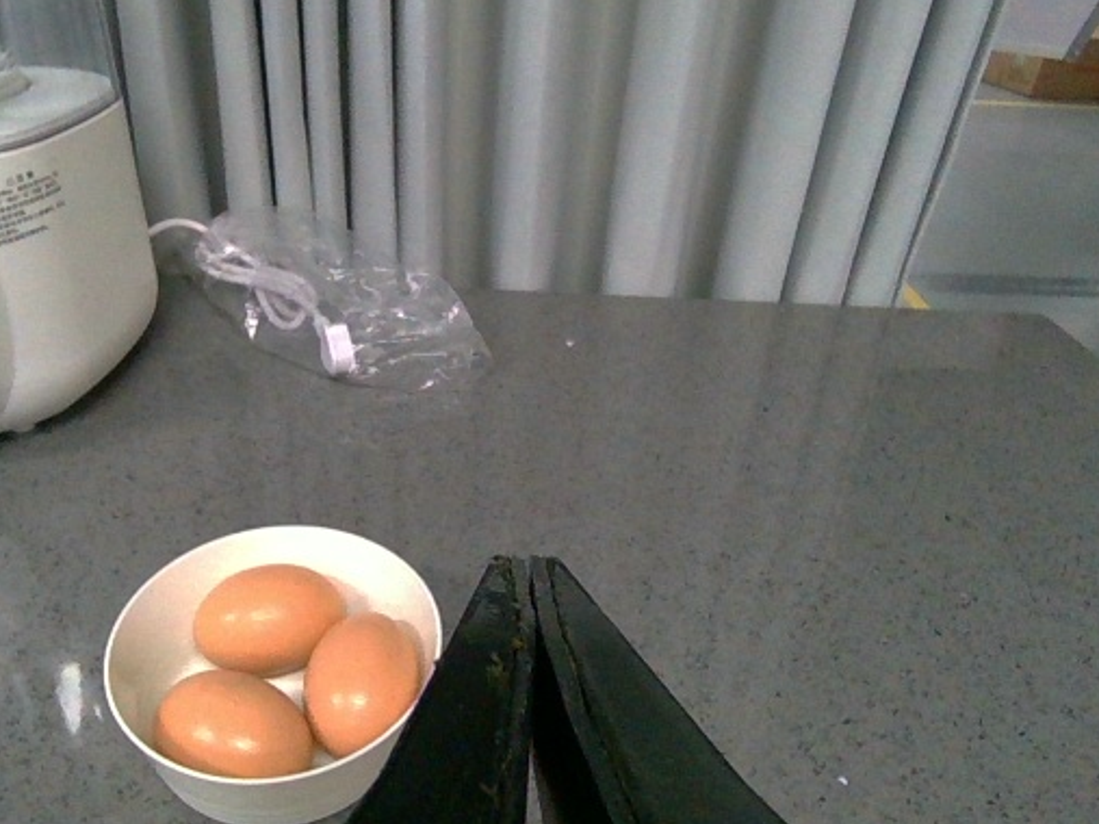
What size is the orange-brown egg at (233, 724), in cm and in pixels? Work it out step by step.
Real size ≈ 5.4 cm
Edges: (156, 711), (310, 737)
Size in pixels = sqrt((310 - 156)^2 + (737 - 711)^2) = 156 px
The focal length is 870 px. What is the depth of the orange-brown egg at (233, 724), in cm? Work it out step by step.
Depth = focal length * real size / size in pixels = 870 * 5.4 / 156 = 30.1 cm
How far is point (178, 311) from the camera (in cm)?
65.4
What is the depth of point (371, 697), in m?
0.294
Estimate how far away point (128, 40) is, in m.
0.620
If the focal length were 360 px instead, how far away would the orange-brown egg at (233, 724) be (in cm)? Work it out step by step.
Depth = focal length * real size / size in pixels = 360 * 5.4 / 156 = 12.5 cm
